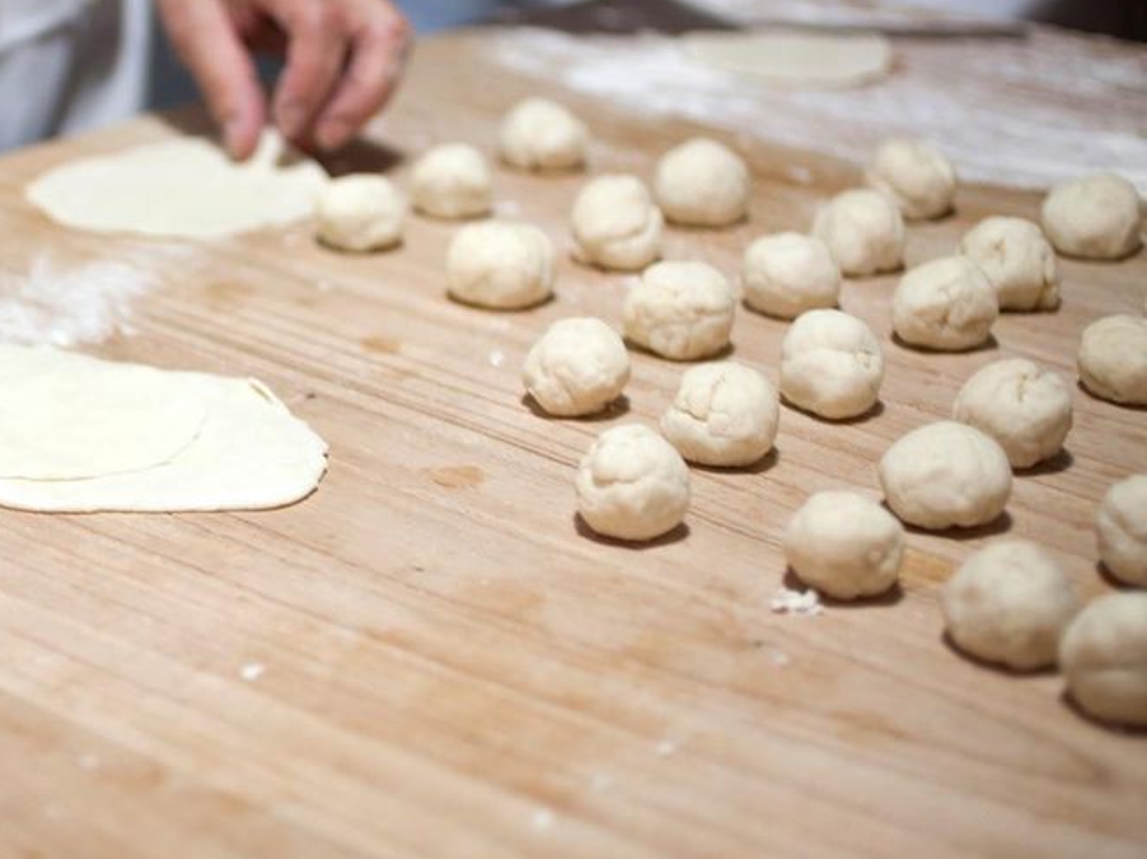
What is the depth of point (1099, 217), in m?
0.871
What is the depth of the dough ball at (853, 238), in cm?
85.5
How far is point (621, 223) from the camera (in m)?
0.865
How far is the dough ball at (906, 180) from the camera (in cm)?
90.8
